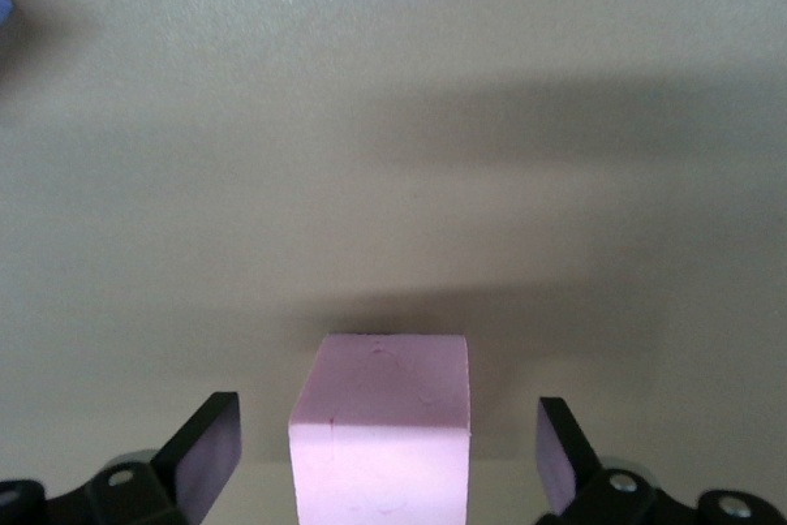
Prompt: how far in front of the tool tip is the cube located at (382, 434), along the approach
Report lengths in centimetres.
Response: 1.0 cm

